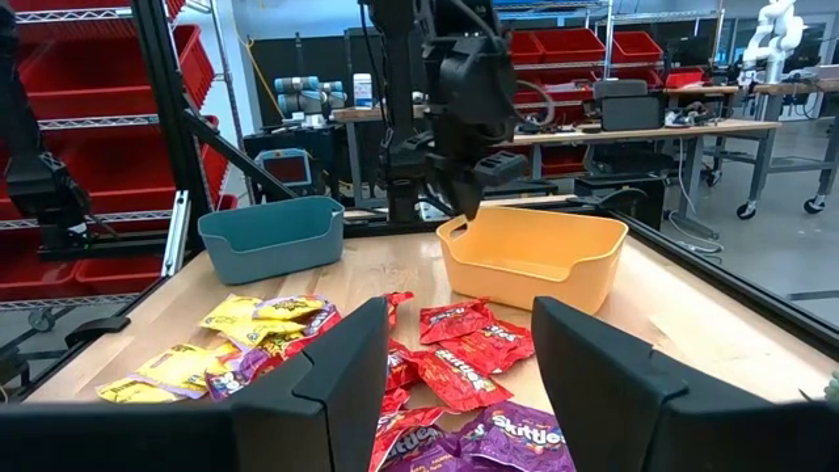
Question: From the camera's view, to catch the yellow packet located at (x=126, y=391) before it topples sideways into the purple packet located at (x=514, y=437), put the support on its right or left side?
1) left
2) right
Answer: 2) right

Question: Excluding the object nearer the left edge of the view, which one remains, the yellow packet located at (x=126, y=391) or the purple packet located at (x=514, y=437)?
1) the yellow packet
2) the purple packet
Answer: 2) the purple packet

